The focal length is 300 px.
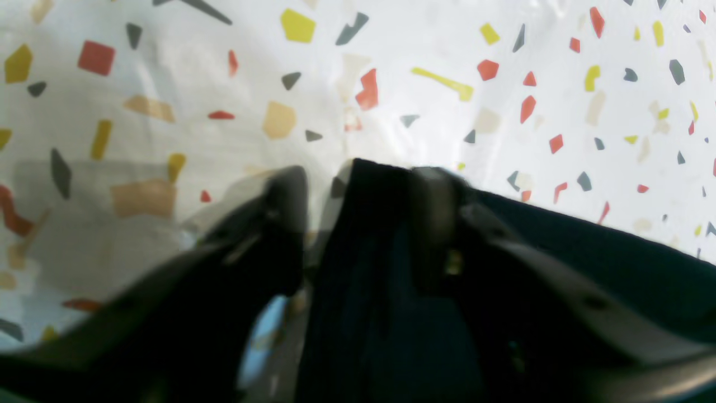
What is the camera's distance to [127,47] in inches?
3.90

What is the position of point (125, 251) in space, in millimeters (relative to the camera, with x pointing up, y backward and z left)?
(-15, -96, 75)

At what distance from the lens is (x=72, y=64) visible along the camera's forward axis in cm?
9.7

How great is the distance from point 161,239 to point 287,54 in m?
0.078

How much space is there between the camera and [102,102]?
0.324 ft

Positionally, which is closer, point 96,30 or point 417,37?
point 96,30

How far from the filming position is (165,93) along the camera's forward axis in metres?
0.104

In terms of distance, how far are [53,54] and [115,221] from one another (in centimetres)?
5.7

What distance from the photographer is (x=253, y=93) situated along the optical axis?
4.41 inches

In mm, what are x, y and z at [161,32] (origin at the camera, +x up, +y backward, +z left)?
(58, -101, 67)

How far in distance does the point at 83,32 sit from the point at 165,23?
0.025 metres

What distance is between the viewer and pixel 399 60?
4.90 inches

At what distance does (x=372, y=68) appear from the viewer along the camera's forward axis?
0.122 m

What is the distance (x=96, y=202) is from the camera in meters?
0.095

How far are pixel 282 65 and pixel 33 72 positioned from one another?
0.078 metres

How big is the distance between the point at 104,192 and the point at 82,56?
45mm

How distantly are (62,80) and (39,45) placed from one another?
1.2 cm

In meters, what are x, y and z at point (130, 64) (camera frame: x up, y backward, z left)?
(0.046, -0.100, 0.077)

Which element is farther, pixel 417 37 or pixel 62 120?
pixel 417 37

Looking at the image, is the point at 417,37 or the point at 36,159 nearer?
the point at 36,159

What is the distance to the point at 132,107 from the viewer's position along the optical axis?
0.100 metres
